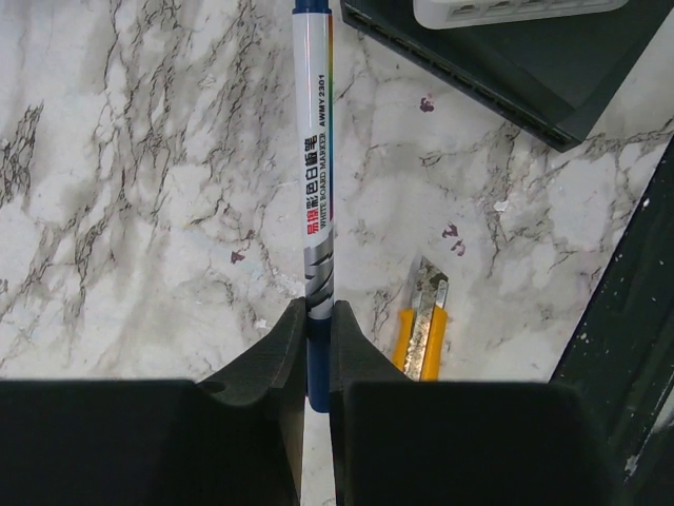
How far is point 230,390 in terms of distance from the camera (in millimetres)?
71

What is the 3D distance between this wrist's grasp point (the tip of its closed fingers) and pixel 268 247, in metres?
0.125

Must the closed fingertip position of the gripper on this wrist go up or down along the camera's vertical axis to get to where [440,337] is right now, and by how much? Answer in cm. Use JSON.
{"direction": "down", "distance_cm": 2.8}

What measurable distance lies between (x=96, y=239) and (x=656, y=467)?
380mm

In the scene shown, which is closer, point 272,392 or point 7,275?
point 272,392

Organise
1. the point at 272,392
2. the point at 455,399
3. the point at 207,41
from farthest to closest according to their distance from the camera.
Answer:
the point at 207,41
the point at 272,392
the point at 455,399

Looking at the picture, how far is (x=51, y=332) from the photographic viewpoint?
279mm

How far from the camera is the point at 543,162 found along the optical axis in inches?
9.81

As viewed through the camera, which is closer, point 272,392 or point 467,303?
point 272,392

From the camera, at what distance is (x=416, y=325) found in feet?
0.801

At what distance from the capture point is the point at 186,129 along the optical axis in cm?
26.8

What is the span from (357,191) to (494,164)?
8.5cm

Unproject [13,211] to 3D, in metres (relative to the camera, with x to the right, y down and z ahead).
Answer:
(-0.225, -0.032, 0.280)

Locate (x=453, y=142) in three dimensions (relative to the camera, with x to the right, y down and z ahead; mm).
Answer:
(69, -71, 254)

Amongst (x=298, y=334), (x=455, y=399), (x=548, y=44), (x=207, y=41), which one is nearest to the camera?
(x=455, y=399)

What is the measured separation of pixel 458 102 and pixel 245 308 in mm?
186

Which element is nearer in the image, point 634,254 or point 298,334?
point 298,334

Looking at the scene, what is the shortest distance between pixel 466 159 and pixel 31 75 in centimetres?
29.5

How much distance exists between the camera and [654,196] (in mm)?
245

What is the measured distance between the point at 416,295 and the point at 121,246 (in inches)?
7.70

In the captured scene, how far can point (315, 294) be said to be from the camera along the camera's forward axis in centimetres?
13.8

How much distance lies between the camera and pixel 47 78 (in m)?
0.276

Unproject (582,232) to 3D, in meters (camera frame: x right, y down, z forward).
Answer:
(0.147, -0.015, 0.248)

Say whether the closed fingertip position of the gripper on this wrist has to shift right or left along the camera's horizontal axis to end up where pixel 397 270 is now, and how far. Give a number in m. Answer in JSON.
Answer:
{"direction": "right", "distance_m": 0.042}

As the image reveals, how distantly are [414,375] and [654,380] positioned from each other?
0.474ft

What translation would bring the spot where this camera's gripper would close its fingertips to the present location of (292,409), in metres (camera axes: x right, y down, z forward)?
(-0.003, 0.011, -0.067)

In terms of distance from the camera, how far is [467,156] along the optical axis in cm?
25.3
